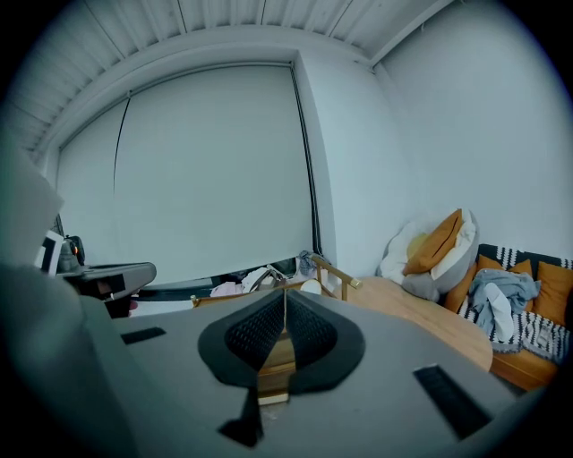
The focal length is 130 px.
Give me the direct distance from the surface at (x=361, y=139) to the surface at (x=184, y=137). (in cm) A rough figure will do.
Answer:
137 cm
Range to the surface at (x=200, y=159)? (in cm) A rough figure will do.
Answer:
83 cm
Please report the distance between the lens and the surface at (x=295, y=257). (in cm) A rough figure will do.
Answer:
116 cm
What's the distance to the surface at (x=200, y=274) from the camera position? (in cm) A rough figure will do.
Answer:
91 cm
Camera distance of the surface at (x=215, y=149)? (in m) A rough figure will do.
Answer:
0.86 m
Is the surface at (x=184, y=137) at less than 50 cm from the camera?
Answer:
nope
